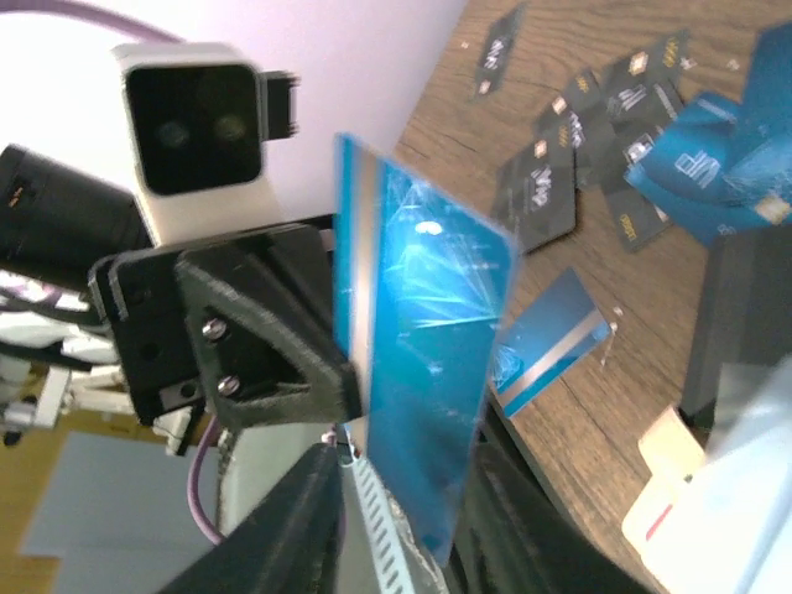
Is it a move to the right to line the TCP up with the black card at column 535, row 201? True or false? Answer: True
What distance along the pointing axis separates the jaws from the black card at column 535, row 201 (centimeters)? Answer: Roughly 25.1 centimeters
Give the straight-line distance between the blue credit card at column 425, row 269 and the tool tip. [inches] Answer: Roughly 1.6 inches
